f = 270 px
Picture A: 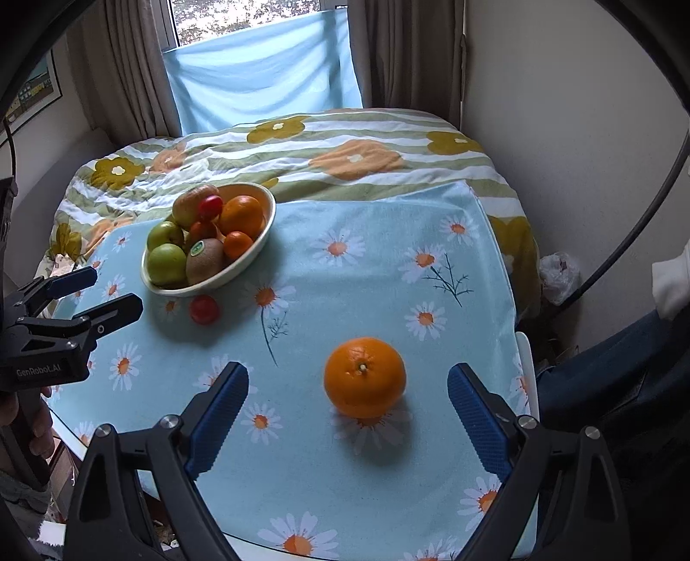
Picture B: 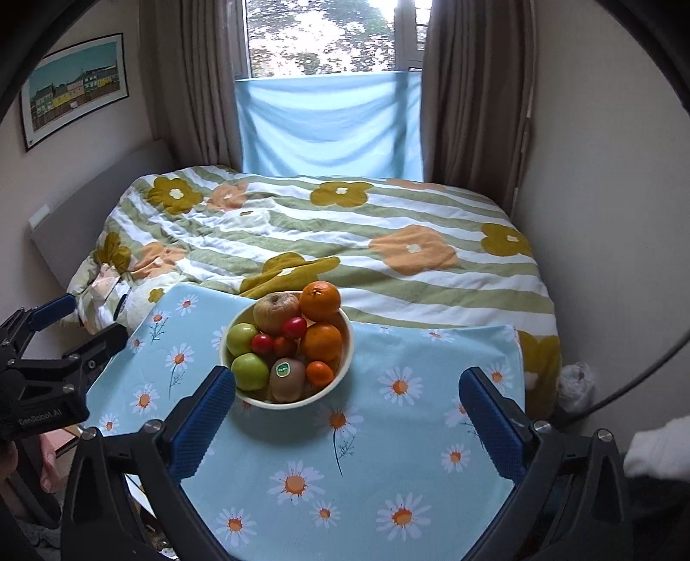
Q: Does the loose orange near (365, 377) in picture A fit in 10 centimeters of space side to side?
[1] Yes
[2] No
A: [1]
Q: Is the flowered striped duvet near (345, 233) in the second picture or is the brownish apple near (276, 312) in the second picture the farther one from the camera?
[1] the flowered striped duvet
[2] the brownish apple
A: [1]
